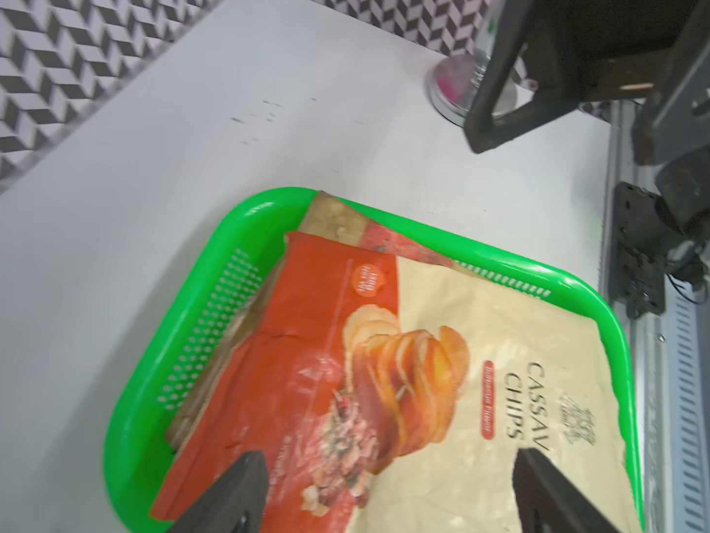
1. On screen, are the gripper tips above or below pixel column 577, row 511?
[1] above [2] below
1
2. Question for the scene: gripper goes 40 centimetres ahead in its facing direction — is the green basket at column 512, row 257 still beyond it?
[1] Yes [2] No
2
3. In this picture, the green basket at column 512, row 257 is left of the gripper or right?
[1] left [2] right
2
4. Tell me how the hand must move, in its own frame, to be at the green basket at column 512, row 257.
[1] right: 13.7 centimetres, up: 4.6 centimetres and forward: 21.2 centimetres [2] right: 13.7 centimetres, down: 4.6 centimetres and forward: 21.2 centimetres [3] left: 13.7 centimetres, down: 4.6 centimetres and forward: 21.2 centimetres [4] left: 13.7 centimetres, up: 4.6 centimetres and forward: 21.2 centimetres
2
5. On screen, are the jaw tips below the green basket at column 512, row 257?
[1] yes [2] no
1
